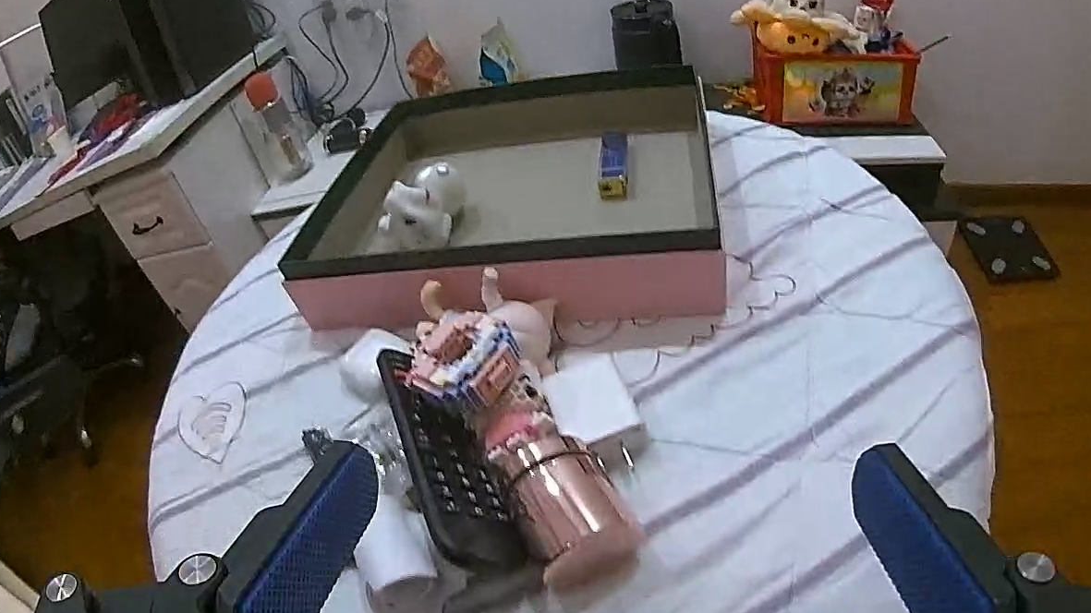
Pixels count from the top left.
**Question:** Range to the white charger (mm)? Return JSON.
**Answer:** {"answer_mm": 267}

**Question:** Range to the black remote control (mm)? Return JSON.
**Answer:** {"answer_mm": 235}

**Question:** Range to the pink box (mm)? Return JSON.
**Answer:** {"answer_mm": 318}

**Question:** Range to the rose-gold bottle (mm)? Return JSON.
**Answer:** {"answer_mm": 208}

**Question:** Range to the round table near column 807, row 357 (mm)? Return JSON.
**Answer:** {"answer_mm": 289}

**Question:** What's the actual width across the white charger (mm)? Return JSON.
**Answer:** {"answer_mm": 37}

